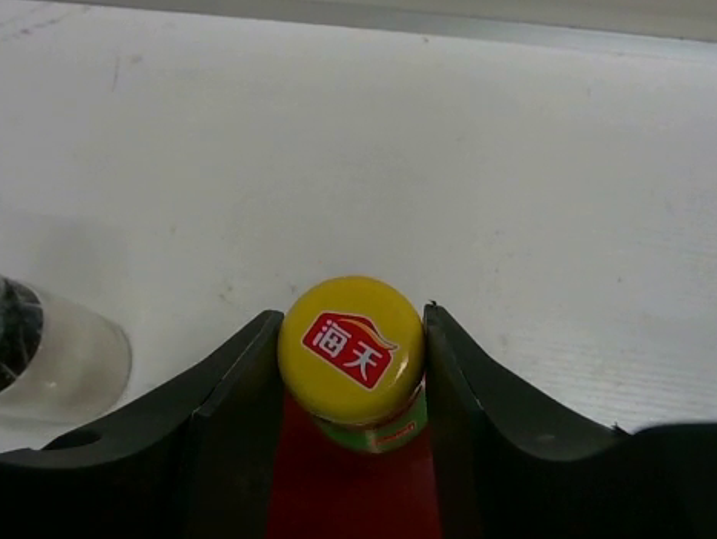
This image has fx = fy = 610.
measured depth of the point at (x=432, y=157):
39.0 centimeters
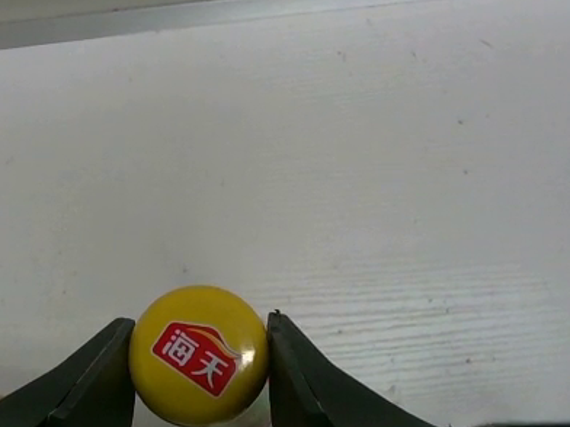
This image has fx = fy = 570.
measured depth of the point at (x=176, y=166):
34.7 centimeters
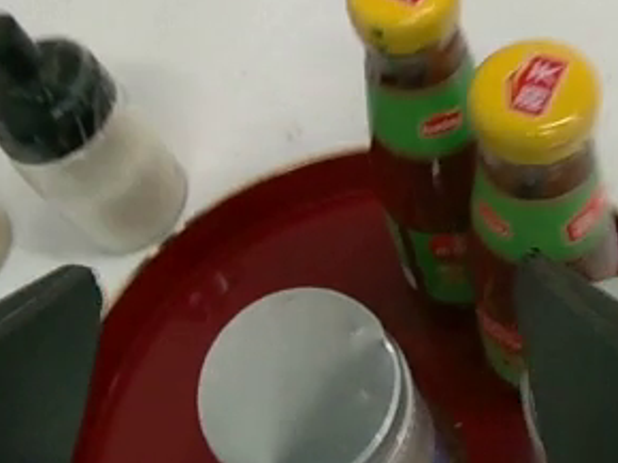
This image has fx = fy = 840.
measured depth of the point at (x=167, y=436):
39.8 centimeters
